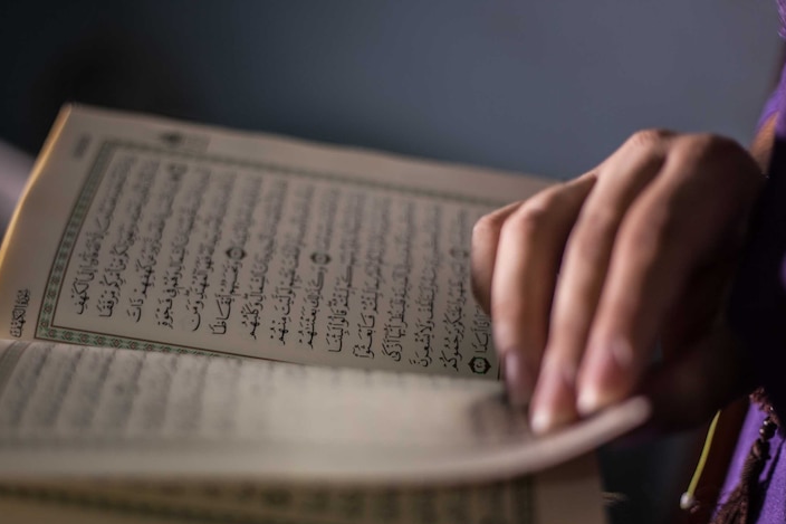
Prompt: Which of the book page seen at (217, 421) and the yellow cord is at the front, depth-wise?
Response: The book page

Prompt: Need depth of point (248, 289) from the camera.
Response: 39.7 cm

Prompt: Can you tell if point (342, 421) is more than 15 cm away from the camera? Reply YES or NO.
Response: YES

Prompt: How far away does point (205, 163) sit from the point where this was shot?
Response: 45.0 cm

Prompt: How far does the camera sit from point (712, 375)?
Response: 33.4 cm

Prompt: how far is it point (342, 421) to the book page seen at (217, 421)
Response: 3.1 cm

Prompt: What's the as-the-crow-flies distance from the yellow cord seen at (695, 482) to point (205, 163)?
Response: 19.6 cm

